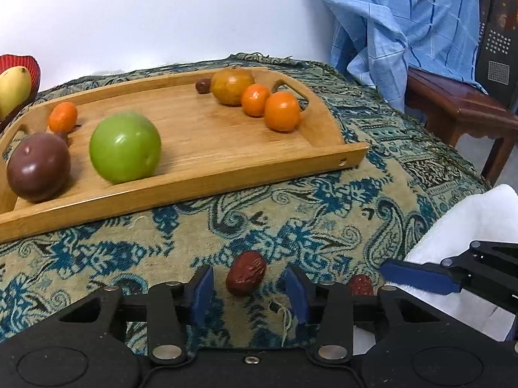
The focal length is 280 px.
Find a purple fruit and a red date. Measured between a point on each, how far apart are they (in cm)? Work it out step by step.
Purple fruit: at (38, 166), depth: about 18.0 cm
Red date: at (246, 272), depth: about 17.0 cm
Gap across the image: about 18.4 cm
Depth gap = 18.0 - 17.0 = 1.0 cm
Straight-line distance = sqrt(gap across the image^2 + depth gap^2) = sqrt(18.4^2 + 1.0^2) = 18.4 cm
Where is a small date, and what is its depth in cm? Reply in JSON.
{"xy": [202, 86], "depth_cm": 35.7}
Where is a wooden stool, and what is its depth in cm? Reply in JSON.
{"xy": [461, 108], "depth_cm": 46.3}
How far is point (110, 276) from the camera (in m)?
0.173
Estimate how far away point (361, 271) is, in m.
0.195
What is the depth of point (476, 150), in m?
0.643
